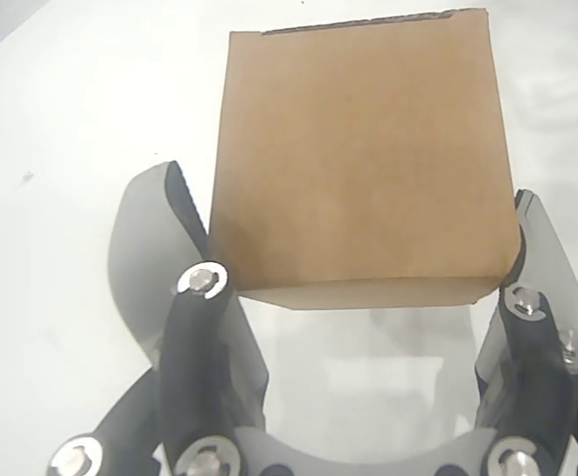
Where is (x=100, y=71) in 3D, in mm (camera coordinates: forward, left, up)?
(375, 160, 143)

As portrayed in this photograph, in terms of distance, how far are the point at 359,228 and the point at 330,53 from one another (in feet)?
0.175

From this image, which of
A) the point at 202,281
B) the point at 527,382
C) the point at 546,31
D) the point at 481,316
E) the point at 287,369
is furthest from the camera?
the point at 546,31

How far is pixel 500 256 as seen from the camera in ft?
0.308

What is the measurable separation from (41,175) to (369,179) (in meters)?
0.317

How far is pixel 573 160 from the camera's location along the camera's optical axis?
217 millimetres

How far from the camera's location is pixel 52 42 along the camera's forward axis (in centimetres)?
41.2

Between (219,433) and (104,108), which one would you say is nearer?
(219,433)

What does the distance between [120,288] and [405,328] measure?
155mm

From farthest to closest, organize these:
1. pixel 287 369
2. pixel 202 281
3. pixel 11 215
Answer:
1. pixel 11 215
2. pixel 287 369
3. pixel 202 281

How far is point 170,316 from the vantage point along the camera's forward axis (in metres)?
0.093

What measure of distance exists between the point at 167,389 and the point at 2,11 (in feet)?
7.617

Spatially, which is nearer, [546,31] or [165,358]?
[165,358]

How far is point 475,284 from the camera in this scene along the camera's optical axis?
0.334 feet

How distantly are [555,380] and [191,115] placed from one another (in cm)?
30.5

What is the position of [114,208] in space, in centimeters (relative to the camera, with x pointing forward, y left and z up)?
(31.1, 11.9, 2.1)

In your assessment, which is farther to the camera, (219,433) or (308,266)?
(308,266)

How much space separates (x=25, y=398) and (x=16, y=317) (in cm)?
5.4

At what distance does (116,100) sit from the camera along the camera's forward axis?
0.355m

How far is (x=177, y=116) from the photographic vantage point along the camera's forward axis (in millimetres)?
328

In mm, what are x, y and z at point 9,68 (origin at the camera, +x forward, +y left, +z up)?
(415, 260, 158)

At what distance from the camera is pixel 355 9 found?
1.040 feet

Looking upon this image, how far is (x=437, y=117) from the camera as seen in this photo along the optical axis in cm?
10.5
